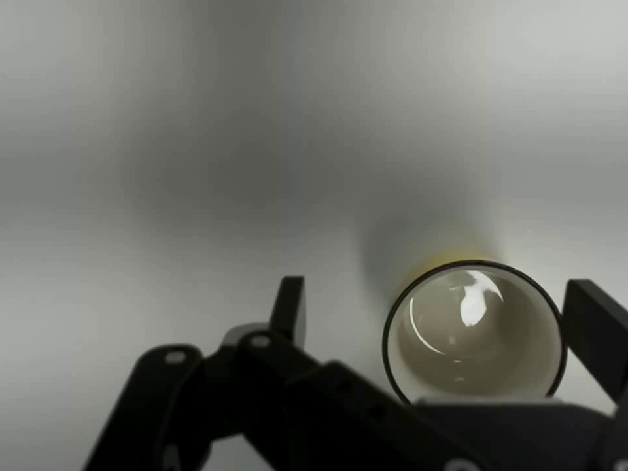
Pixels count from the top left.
Operator: When you look at this picture and think about how far things are from the camera, which would you say is nearer, the mug seen at (x=474, y=339) or the surface at (x=3, y=434)?
Robot: the mug seen at (x=474, y=339)
Operator: What's the depth of the surface at (x=392, y=25) in this frame?
Robot: 30.7 centimetres
Operator: Straight-line distance, the mug seen at (x=474, y=339) to the surface at (x=34, y=51)?
Robot: 36.6 centimetres
Operator: What's the camera's distance to the surface at (x=557, y=282)?
Robot: 30.9 centimetres
Operator: Is the surface at (x=34, y=51) further back in the scene than the surface at (x=568, y=231)?
Robot: yes
Operator: Which would the camera see as farther away: the surface at (x=343, y=239) or the surface at (x=370, y=420)?
Robot: the surface at (x=343, y=239)
